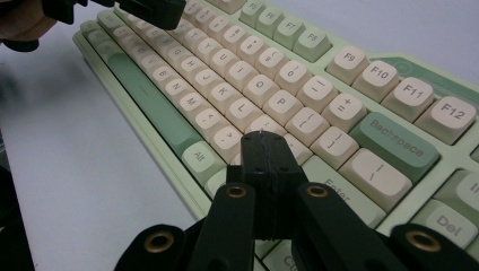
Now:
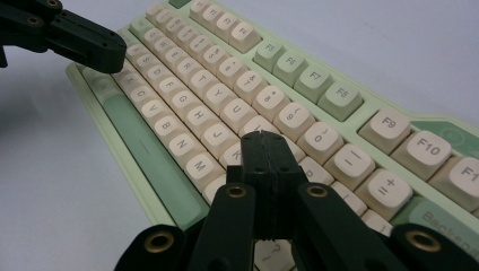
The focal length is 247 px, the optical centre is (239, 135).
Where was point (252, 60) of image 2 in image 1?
[238, 19]
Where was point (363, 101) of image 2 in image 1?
[331, 45]
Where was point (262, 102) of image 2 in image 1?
[245, 49]
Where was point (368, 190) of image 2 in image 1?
[329, 108]
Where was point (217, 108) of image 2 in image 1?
[207, 59]
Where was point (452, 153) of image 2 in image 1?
[398, 76]
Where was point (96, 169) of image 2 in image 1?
[102, 120]
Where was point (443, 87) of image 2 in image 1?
[408, 40]
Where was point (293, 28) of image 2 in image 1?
out of view
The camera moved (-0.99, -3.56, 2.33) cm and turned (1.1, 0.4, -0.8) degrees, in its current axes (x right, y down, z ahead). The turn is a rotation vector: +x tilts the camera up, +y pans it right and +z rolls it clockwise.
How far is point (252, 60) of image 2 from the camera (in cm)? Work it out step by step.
Same point in image 1: (238, 19)
Lens distortion: small
Corrected for the turn = (238, 19) rotated by (-1.1, -0.4, 0.8) degrees = (238, 25)
Disparity in y = 25 - 60 = -35 px
Pixels from centre = 25 - 135 = -110 px
Depth = (focal length * move down - pixels from centre * move ahead) / disparity = (247 * (-3.56) - (-110) * 2.33) / (-35) = (-879.32 - (-256.3)) / (-35) = -623.02 / (-35) = 17.8 cm
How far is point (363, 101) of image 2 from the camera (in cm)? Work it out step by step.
Same point in image 1: (331, 45)
Lens distortion: small
Corrected for the turn = (331, 45) rotated by (-1.1, -0.4, 0.8) degrees = (330, 52)
Disparity in y = 52 - 101 = -49 px
Pixels from centre = 52 - 135 = -83 px
Depth = (focal length * move down - pixels from centre * move ahead) / disparity = (247 * (-3.56) - (-83) * 2.33) / (-49) = (-879.32 - (-193.39)) / (-49) = -685.93 / (-49) = 14.0 cm
